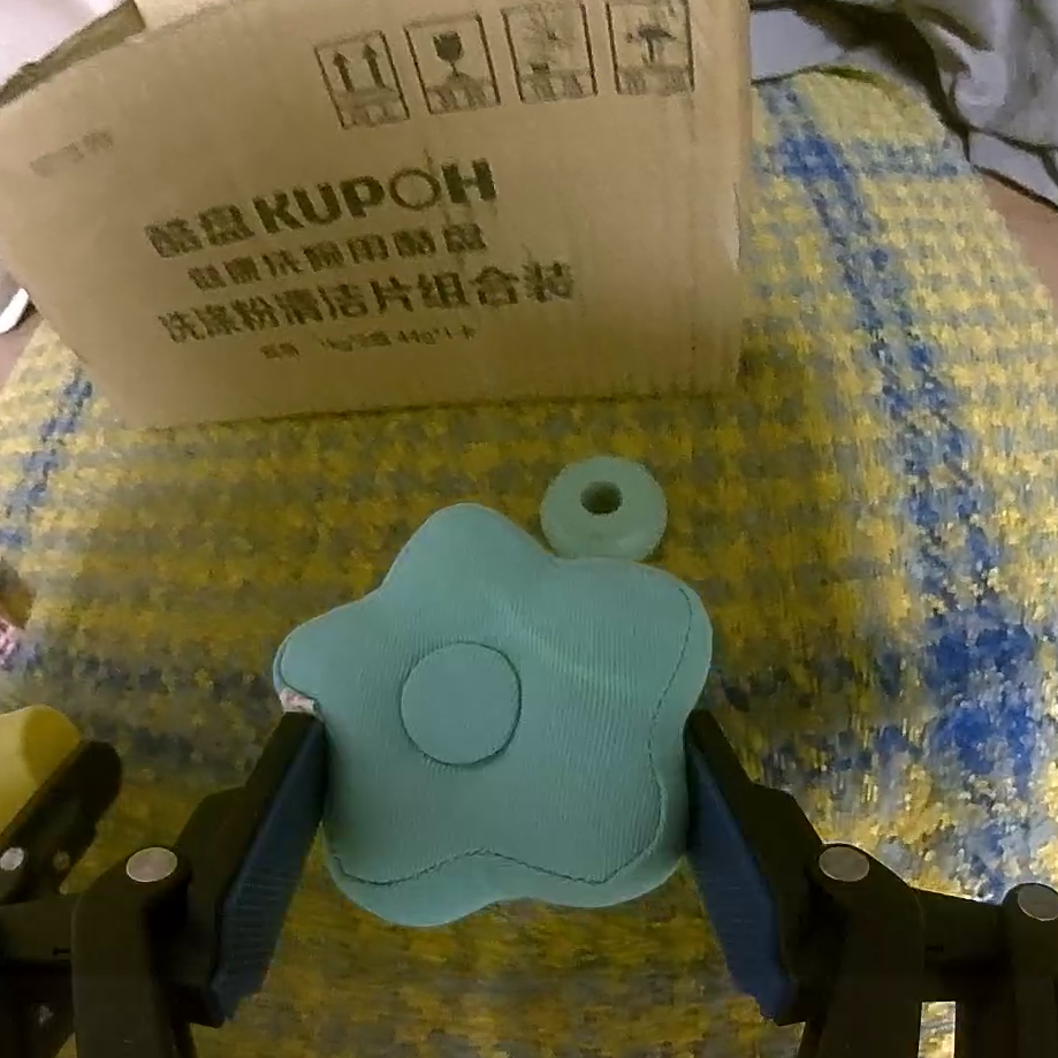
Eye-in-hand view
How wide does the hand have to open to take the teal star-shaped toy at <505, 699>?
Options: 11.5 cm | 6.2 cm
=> 6.2 cm
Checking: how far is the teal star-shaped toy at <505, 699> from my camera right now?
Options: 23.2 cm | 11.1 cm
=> 11.1 cm
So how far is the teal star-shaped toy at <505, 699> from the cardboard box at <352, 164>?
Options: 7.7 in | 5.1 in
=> 5.1 in
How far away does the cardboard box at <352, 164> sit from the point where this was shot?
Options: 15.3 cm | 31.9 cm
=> 15.3 cm
